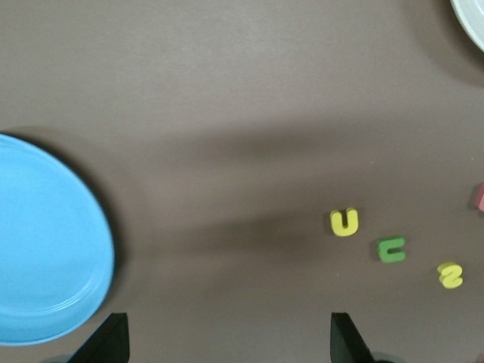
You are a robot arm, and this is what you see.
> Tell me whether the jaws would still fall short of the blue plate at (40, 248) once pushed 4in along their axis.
yep
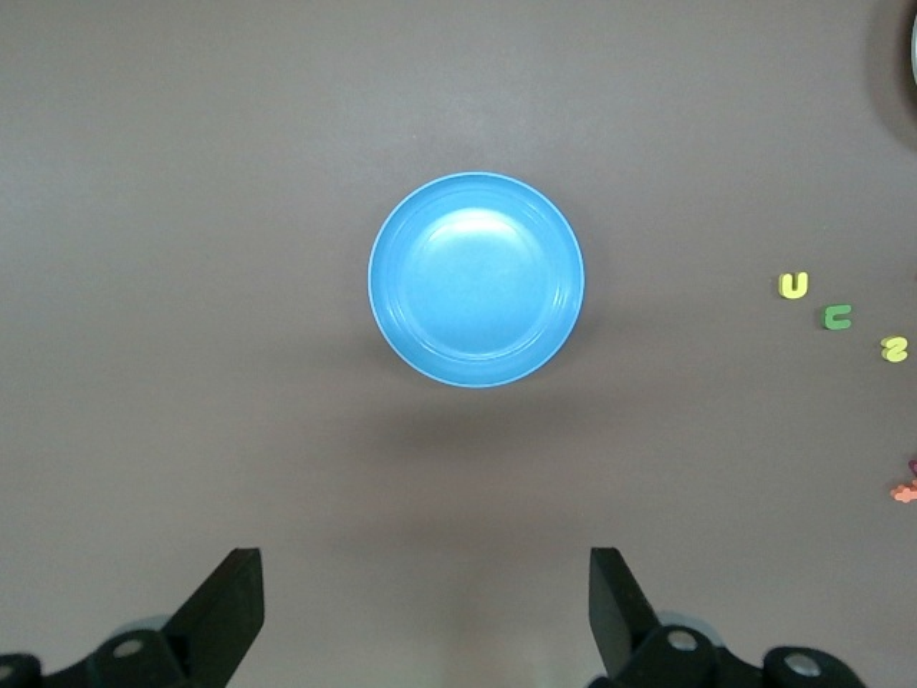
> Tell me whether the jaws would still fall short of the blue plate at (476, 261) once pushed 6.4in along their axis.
yep
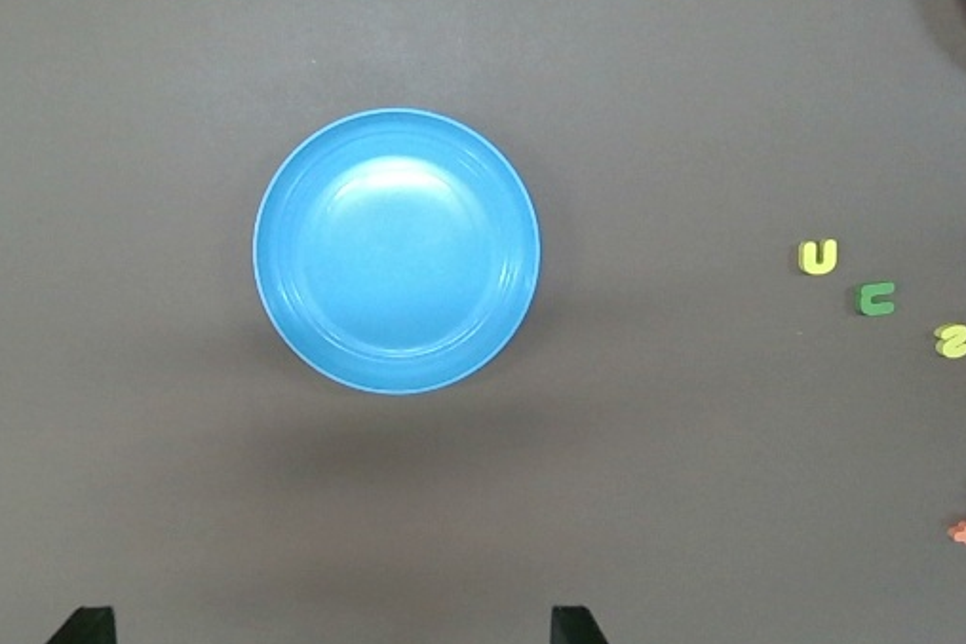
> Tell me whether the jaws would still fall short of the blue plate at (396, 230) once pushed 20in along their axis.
nope
